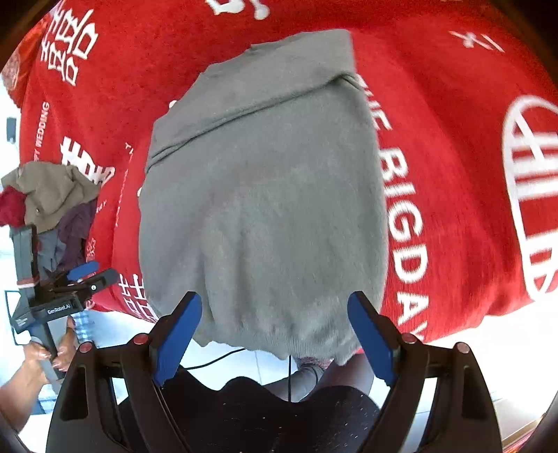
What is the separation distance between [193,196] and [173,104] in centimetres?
29.4

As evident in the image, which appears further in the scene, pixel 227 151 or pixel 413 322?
pixel 227 151

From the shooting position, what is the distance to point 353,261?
182mm

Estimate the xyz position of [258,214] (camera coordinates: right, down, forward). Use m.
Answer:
(-0.016, -0.023, 0.227)

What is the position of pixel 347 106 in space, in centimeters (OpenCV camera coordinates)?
(8.2, -14.5, 19.9)

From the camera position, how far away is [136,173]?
1.536 feet

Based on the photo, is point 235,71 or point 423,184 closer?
point 423,184

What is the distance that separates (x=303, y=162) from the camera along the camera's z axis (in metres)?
0.214

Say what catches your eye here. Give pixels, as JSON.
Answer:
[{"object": "red blanket", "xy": [453, 139]}]

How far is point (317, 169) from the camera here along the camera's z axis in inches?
8.09

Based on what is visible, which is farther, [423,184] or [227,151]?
[227,151]

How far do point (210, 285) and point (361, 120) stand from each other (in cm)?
25.6

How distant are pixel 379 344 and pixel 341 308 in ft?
0.378

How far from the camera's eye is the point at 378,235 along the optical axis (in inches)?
6.82

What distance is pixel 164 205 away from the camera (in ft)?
1.048

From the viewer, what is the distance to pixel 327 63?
0.218 metres

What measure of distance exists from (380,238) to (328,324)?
0.095 meters

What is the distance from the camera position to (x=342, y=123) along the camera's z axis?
200 mm
